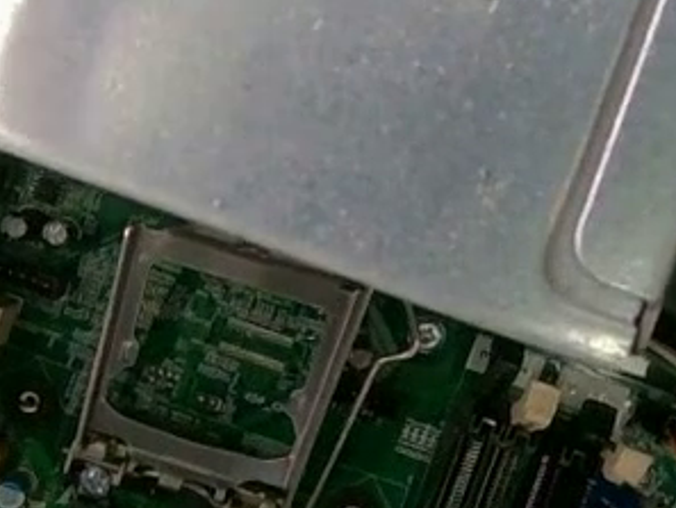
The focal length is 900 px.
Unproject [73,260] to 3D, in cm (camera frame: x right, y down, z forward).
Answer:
(-5.8, 0.1, 19.6)

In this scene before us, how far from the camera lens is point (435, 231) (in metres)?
0.057

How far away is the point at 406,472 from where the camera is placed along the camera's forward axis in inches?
7.98

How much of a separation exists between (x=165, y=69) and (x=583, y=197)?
28 millimetres

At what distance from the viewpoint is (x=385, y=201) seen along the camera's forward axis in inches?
2.24

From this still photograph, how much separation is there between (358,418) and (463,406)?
0.023m

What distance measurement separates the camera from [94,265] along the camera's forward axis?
7.74 inches

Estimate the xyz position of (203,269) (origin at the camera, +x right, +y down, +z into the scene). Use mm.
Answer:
(-29, 3, 194)

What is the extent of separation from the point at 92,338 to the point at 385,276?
0.152 metres

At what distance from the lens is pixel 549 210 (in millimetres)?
57

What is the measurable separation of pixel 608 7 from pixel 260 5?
0.072ft

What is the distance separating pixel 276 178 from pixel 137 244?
0.464 feet

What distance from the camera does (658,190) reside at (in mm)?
58

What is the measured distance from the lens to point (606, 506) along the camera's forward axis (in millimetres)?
185

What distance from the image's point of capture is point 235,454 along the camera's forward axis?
194 mm

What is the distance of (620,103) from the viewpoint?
0.057 meters

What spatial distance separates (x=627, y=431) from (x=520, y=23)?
16.5 cm

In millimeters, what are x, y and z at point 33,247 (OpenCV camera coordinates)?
(-67, -2, 195)
